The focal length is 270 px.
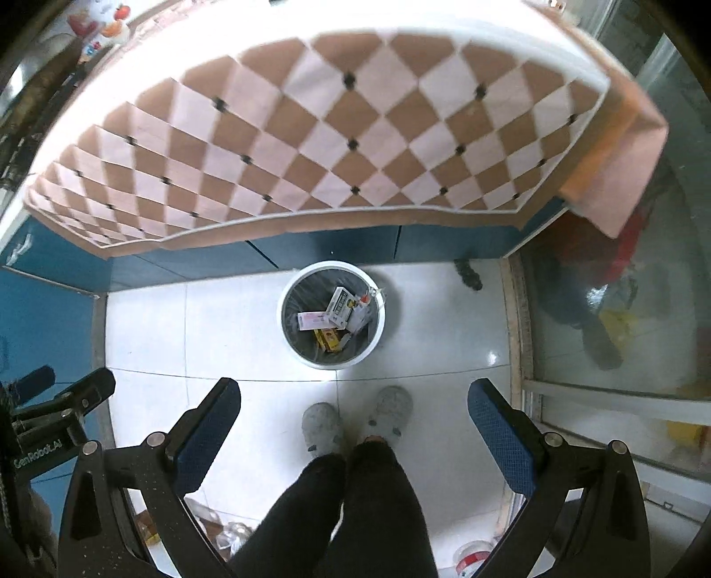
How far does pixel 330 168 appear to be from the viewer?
0.990 ft

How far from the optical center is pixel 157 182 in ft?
0.862

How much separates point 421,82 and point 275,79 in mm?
129

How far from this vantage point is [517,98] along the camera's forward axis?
177mm

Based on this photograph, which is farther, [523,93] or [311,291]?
[311,291]

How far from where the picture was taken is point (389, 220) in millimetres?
421

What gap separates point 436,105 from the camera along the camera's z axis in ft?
0.679

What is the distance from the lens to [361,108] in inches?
8.52

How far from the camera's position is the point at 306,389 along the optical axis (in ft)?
2.664

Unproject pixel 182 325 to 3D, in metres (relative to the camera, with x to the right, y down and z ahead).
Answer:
(-0.642, 0.100, 0.866)

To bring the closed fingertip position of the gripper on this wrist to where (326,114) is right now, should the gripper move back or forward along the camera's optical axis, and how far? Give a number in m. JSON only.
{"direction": "forward", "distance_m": 0.092}

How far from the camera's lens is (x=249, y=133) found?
0.231m

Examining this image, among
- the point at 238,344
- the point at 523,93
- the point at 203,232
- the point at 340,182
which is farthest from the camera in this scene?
the point at 238,344

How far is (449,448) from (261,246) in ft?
2.690

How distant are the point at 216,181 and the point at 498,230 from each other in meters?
0.606

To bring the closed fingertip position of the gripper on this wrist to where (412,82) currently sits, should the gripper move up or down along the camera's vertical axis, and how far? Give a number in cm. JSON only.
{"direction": "up", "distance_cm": 22.9}

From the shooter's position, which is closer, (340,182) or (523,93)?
(523,93)

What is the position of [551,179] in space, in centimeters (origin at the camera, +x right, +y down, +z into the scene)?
(28.0, -16.9, 28.8)

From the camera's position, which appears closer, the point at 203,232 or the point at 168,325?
the point at 203,232

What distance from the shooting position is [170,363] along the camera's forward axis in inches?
33.33

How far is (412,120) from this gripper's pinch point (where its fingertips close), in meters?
0.244

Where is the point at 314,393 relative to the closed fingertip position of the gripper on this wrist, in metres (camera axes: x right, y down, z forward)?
(-0.129, 0.260, 0.680)

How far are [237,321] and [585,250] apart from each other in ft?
3.433

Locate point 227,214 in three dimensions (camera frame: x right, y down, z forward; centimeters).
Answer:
(-19.1, -12.5, 36.3)

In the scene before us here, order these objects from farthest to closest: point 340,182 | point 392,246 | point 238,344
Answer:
point 238,344, point 392,246, point 340,182

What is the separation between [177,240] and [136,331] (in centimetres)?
80.4

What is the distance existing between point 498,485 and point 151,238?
123.0 centimetres
